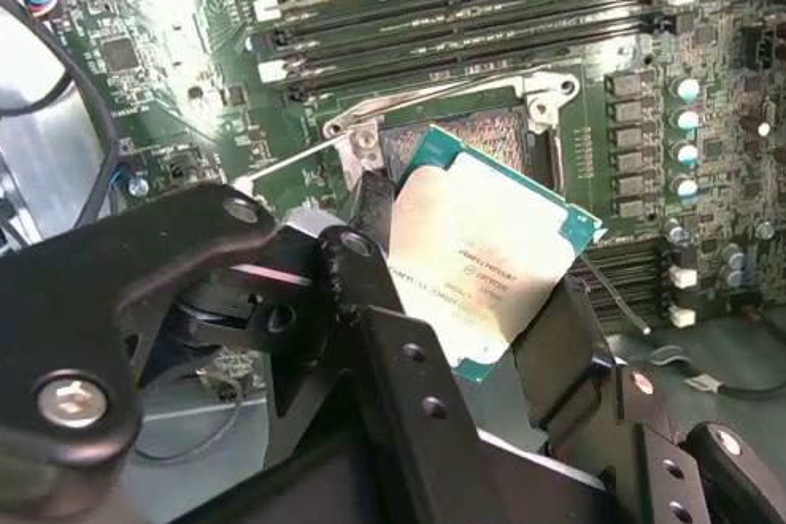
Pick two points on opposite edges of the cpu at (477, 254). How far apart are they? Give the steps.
True size ≈ 4.4 cm
Endpoints: (400, 190), (542, 307)
Size in pixels = √((542 - 400)² + (307 - 190)²) = 184 px
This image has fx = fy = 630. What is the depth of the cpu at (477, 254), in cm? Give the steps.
Distance from the camera = focal length × true size / size in pixels = 630 × 4.4 / 184 = 15.1 cm
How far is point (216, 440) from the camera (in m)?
0.29
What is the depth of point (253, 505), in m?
0.06
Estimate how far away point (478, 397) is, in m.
0.28
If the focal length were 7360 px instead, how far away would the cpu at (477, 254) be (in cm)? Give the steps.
Distance from the camera = focal length × true size / size in pixels = 7360 × 4.4 / 184 = 176.0 cm
